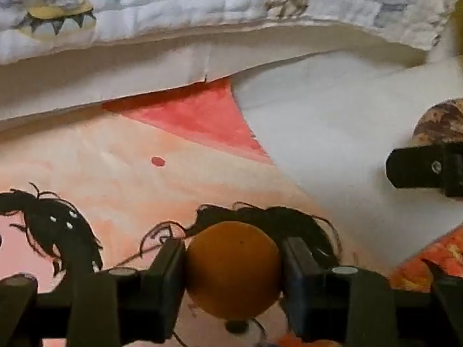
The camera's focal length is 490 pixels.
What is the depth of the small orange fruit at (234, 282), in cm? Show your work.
Physical span ≈ 3.2 cm
Endpoints: (234, 221), (234, 322)
Span in pixels = 322 - 221 = 101 px
Distance from the camera = focal length * physical span / span in pixels = 490 * 3.2 / 101 = 15.5 cm
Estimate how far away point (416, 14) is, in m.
0.306
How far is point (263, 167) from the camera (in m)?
0.270
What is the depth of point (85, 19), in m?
0.196
